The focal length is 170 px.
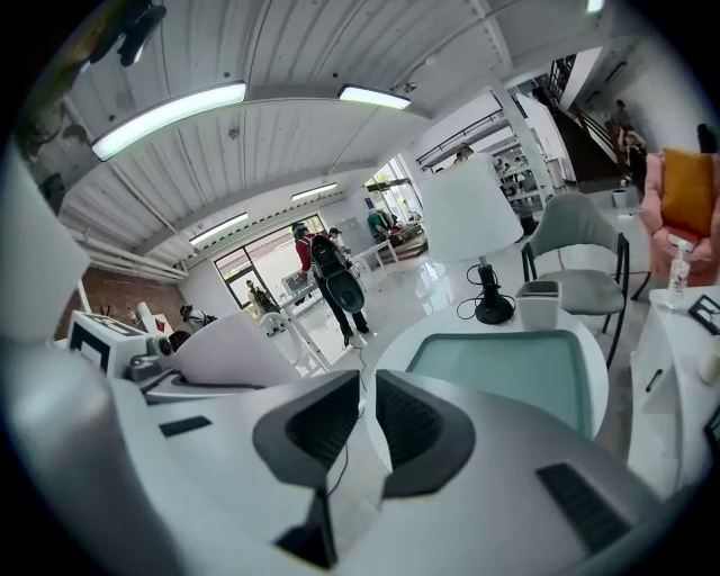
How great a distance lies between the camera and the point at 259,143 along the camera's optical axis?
164.9 centimetres

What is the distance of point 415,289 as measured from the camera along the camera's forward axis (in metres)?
2.447

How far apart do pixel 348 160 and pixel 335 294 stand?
334.3 cm

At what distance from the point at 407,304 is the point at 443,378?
1.926 meters

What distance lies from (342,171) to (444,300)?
344.4 centimetres

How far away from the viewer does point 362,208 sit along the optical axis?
4.872 meters

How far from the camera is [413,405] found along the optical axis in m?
0.069

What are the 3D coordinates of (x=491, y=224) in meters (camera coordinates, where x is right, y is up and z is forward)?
(0.216, 0.107, 0.243)

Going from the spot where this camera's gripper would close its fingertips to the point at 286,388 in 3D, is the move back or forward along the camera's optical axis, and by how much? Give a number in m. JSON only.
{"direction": "back", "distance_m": 0.035}

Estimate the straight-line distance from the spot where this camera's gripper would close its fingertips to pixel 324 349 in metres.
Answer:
2.251

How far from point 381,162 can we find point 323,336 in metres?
4.239

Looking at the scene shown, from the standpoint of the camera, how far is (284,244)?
4.165 m

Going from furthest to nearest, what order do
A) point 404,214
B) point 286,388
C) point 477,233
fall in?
point 404,214, point 477,233, point 286,388

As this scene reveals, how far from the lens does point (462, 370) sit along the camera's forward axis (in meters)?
0.286

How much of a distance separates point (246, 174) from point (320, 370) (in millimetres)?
3084

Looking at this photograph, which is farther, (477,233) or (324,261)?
(324,261)

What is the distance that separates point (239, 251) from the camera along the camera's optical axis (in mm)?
3743

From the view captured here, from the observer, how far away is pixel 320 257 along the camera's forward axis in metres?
1.557

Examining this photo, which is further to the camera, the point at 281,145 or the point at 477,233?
the point at 281,145

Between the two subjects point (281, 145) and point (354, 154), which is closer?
point (281, 145)

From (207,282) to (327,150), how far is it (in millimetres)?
4069

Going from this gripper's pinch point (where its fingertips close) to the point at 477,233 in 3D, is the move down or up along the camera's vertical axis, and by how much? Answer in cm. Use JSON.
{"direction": "up", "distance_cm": 14.5}

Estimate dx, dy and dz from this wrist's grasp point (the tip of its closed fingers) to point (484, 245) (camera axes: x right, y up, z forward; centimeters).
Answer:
(21.2, 12.3, 14.7)

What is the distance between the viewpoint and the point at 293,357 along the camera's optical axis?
2.391 metres

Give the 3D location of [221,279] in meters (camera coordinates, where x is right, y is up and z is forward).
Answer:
(-3.574, 0.171, 3.479)

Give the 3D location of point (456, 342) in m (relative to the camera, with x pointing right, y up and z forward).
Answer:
(0.215, -0.133, 0.363)

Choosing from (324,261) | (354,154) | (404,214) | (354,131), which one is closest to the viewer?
(324,261)
